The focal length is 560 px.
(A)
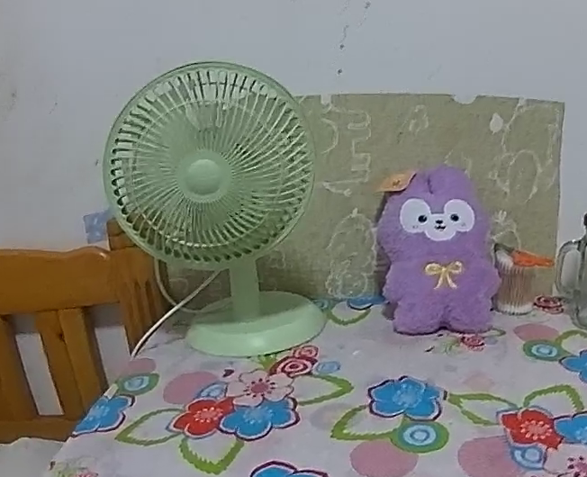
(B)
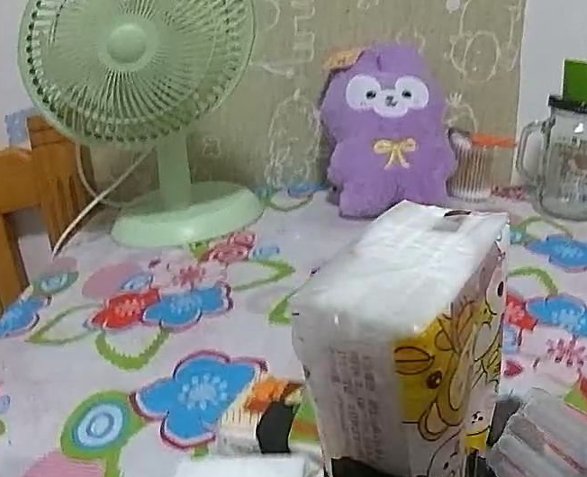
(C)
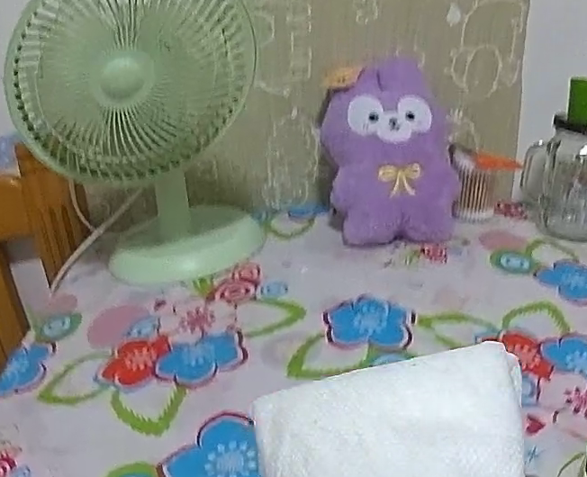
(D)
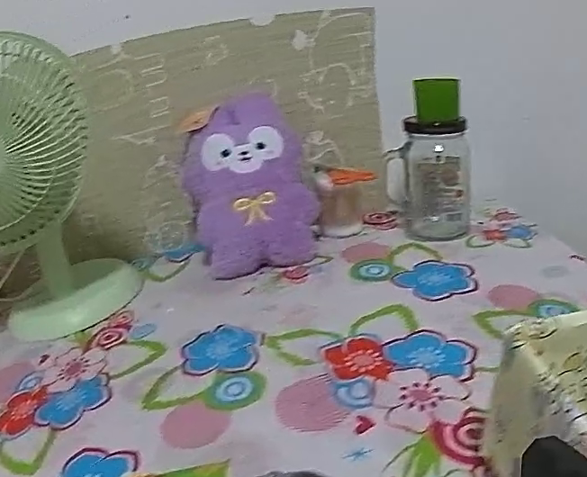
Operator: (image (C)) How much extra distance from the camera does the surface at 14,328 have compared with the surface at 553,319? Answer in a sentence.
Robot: The front-to-back separation from the surface at 553,319 back to the surface at 14,328 is 30.1 centimetres.
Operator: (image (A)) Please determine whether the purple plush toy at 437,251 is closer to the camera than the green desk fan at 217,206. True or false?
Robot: False
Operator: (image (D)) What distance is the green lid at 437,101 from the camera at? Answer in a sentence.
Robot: The green lid at 437,101 appears at a camera distance of 58.3 centimetres.
